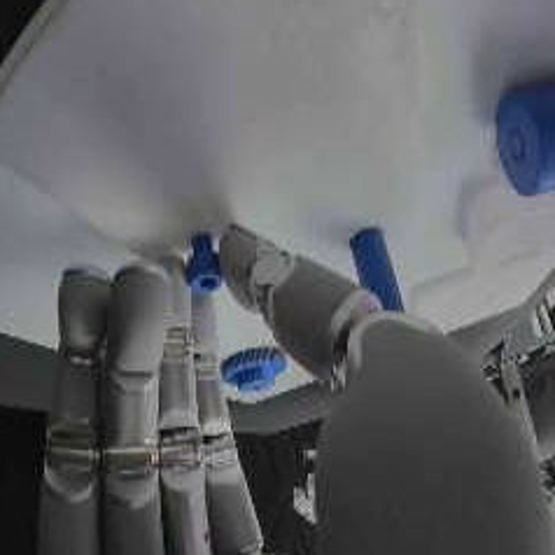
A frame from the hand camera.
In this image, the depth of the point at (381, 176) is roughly twelve centimetres.
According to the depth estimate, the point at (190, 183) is ten centimetres from the camera.
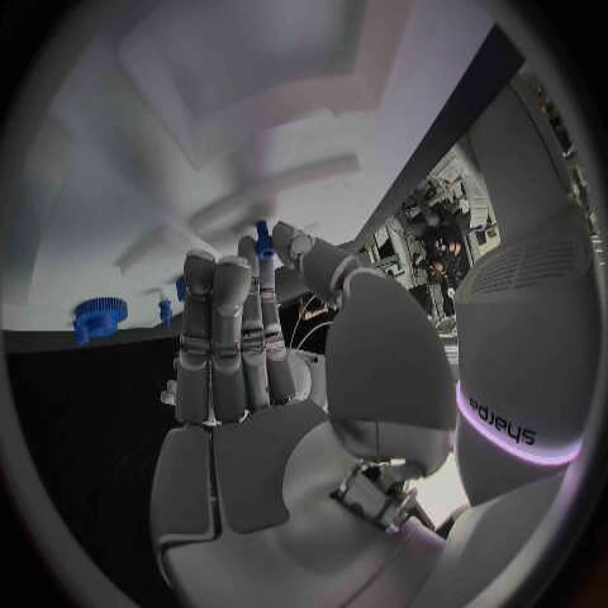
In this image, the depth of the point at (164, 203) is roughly six centimetres.
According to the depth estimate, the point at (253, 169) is eight centimetres from the camera.
